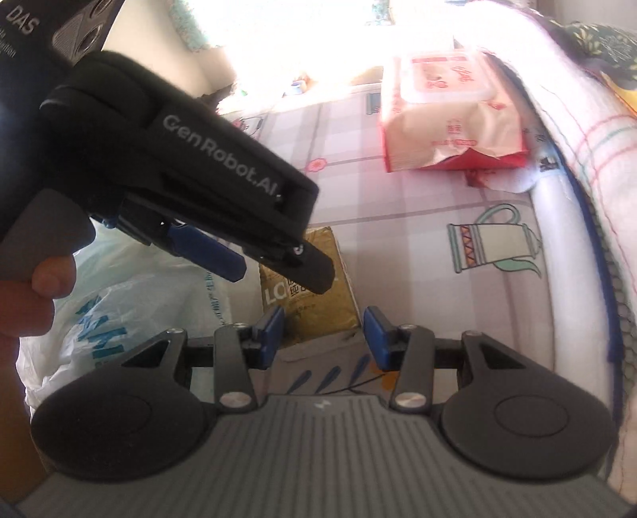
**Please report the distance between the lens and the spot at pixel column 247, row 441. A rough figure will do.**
4cm

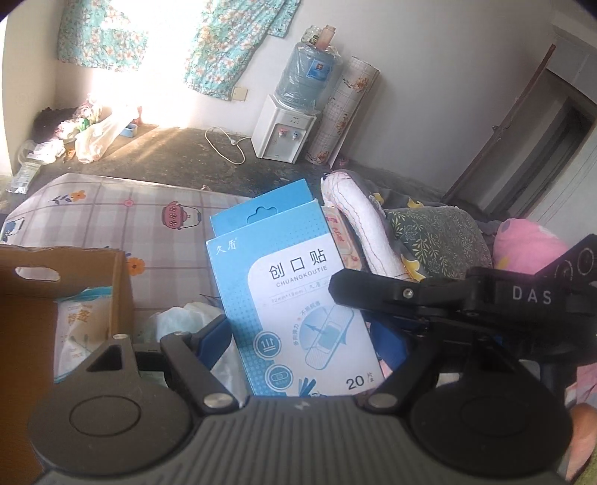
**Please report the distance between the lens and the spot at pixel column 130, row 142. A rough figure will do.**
128cm

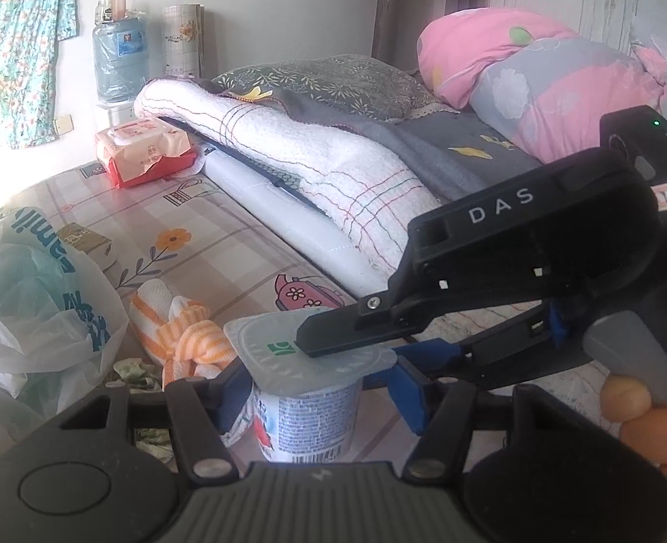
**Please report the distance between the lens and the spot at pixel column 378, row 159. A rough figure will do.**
31cm

